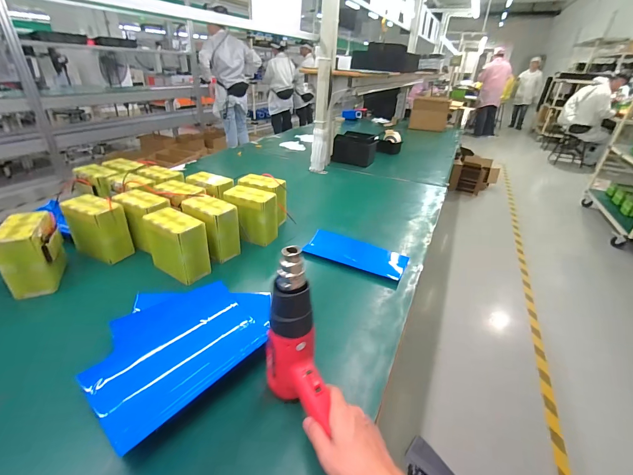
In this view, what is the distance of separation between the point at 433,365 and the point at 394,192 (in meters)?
0.812

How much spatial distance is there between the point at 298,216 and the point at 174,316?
68.9cm

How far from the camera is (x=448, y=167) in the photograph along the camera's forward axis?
1.722 m

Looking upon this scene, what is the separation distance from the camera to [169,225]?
69.2cm

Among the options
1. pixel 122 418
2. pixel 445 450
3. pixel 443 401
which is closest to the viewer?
pixel 122 418

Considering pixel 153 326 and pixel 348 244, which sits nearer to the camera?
pixel 153 326

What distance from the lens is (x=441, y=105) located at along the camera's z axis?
2.478 metres

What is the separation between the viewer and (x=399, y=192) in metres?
1.441

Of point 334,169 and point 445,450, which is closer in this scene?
point 445,450

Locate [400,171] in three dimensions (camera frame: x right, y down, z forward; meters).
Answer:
(0.446, -0.348, 1.622)

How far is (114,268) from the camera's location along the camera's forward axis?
792mm

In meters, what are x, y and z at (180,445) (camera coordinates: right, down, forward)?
(-0.188, 0.289, 0.424)

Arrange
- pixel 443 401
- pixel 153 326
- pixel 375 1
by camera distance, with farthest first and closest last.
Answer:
pixel 375 1 > pixel 443 401 > pixel 153 326

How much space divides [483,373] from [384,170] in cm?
104.6

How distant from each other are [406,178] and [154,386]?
1394mm

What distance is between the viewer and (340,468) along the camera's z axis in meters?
0.342

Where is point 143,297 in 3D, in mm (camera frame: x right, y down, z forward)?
(-370, 129, 653)

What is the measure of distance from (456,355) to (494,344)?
25.5cm

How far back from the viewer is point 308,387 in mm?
430

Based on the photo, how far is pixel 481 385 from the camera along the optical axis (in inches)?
50.14

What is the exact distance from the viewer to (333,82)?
1381 millimetres

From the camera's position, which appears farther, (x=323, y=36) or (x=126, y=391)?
(x=323, y=36)

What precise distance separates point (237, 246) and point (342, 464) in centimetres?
59.6
